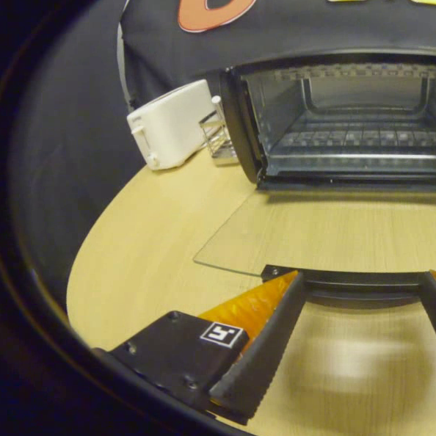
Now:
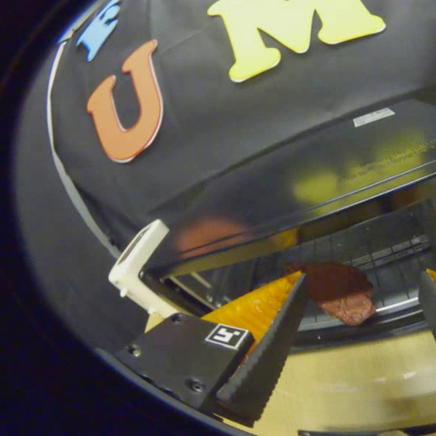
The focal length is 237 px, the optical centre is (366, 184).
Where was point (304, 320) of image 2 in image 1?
[324, 161]
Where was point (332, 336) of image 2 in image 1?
[343, 177]
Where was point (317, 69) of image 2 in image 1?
[394, 13]
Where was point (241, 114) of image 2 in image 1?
[320, 24]
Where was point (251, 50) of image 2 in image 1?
out of view
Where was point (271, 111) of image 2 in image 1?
[345, 30]
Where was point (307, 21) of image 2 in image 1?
out of view
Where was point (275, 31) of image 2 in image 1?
out of view
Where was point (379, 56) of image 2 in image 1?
out of view
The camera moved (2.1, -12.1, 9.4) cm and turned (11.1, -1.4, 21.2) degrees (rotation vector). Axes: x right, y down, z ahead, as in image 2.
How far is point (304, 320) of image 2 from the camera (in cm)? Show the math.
In image 1: (324, 161)
Lens distortion: too large to triangulate
Depth ≈ 20.4 cm
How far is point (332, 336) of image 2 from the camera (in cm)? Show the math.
In image 1: (343, 177)
Lens distortion: too large to triangulate
Depth ≈ 18.8 cm
